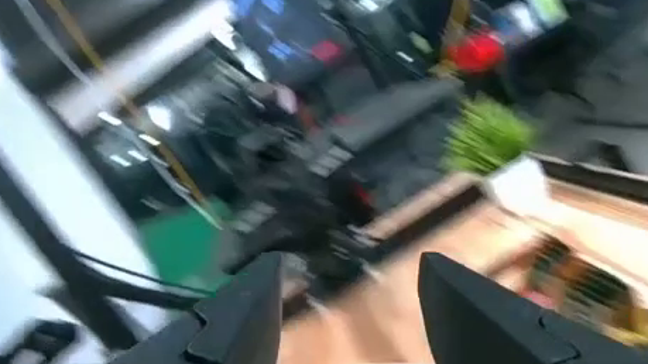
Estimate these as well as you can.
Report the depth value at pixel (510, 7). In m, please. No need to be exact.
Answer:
2.26 meters.
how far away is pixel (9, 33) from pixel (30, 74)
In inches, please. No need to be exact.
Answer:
11 inches.
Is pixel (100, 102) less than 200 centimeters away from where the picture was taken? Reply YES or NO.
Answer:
NO.
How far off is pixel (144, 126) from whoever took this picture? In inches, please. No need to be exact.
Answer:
126 inches.
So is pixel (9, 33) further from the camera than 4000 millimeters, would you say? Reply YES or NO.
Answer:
NO.
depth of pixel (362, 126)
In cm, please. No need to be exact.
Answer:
121 centimeters.
